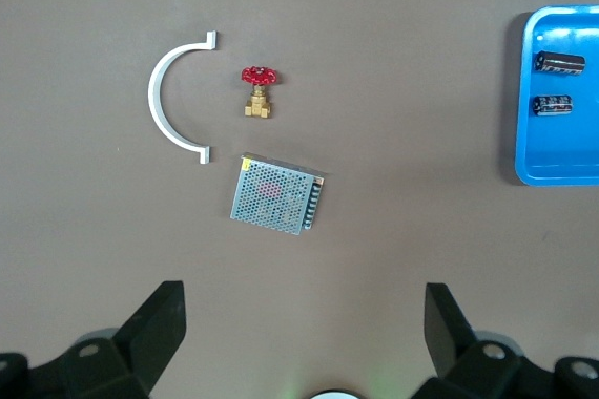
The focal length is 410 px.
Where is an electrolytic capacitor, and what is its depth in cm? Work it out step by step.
Location: (550, 62)
Edges: (535, 60), (584, 66)
Span in pixels = √((584 - 535)² + (66 - 60)²) = 49 px
Physical span ≈ 6.8 cm
Depth = focal length × physical span / span in pixels = 410 × 6.8 / 49 = 56.9 cm
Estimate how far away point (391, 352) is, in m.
0.710
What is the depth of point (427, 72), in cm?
61.9
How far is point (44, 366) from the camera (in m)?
0.107
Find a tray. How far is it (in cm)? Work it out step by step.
Location: (594, 146)
Edges: (589, 5), (589, 184)
Span in pixels = 184 - 5 = 179 px
Physical span ≈ 26.2 cm
Depth = focal length × physical span / span in pixels = 410 × 26.2 / 179 = 60.0 cm
